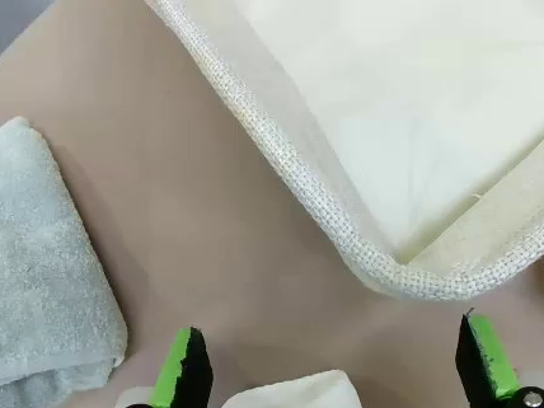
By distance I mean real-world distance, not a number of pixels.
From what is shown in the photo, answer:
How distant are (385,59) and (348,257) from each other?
0.563 ft

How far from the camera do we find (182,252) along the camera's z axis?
10.39 inches

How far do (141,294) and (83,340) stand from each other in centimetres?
6.1

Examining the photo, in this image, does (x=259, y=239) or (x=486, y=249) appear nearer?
(x=486, y=249)

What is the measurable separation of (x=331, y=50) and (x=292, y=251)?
116mm

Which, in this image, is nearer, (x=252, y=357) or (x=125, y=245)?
(x=252, y=357)

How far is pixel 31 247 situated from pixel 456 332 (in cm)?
23.0

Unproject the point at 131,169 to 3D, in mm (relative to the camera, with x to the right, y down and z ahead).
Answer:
(-88, -21, 279)

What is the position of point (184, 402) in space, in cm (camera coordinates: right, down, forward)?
(-2.4, 5.3, 11.4)

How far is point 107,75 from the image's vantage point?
0.963 feet

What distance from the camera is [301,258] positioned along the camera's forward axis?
9.71 inches

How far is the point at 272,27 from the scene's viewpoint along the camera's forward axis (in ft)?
0.861

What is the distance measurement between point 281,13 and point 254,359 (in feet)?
0.664

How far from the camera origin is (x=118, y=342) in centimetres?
24.0

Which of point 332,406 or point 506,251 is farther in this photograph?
point 332,406

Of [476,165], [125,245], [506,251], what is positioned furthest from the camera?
[125,245]

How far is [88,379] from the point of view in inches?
9.31

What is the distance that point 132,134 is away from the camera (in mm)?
282

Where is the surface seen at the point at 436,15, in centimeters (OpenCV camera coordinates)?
(9.3, -11.0, 23.9)

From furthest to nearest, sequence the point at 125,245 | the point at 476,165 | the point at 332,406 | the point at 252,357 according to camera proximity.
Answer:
the point at 125,245, the point at 252,357, the point at 476,165, the point at 332,406

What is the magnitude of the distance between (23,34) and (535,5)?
37.6cm

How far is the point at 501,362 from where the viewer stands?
0.104m

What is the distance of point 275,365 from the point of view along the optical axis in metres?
0.243
